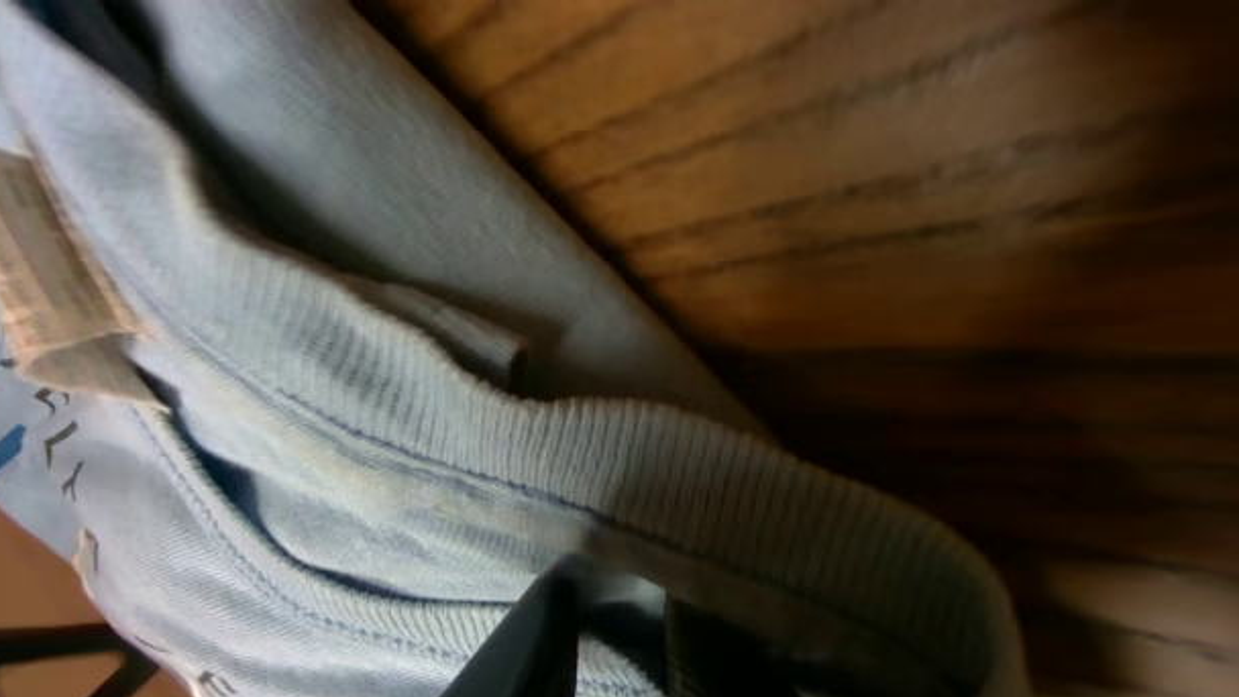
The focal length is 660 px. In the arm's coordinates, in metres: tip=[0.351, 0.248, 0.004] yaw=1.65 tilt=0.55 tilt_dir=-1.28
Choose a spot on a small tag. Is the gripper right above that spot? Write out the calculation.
Small tag: at (66, 316)
Where the gripper would land: (618, 607)
Gap right in the picture ≈ -0.108 m
Gap up in the picture ≈ 0.026 m
Picture right, in the arm's axes = (cos(yaw), sin(yaw)) = (cos(1.65), sin(1.65)) = (-0.079, 0.997)
Picture up, in the arm's axes = (-sin(yaw), cos(yaw)) = (-0.997, -0.079)
Move = gap right × picture right + gap up × picture up = -0.108 × (-0.079, 0.997) + 0.026 × (-0.997, -0.079) = (-0.017, -0.110) m
Goal = tip + move = (0.351, 0.248) + (-0.017, -0.110) = (0.334, 0.138) m
Length of the move = √((-0.017)² + (-0.110)²) = 0.111 m
Lined up (within 0.02 m)? 0.111 ≥ 0.02, so no
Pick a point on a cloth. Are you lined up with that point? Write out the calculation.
Cloth: at (325, 516)
Where the gripper would land: (618, 607)
Gap right in the picture ≈ -0.053 m
Gap up in the picture ≈ -0.002 m
Picture right, in the arm's axes = (cos(yaw), sin(yaw)) = (cos(1.65), sin(1.65)) = (-0.079, 0.997)
Picture up, in the arm's axes = (-sin(yaw), cos(yaw)) = (-0.997, -0.079)
Move = gap right × picture right + gap up × picture up = -0.053 × (-0.079, 0.997) + (-0.002) × (-0.997, -0.079) = (0.006, -0.053) m
Goal = tip + move = (0.351, 0.248) + (0.006, -0.053) = (0.357, 0.195) m
Length of the move = √(0.006² + (-0.053)²) = 0.053 m
Lined up (within 0.02 m)? 0.053 ≥ 0.02, so no
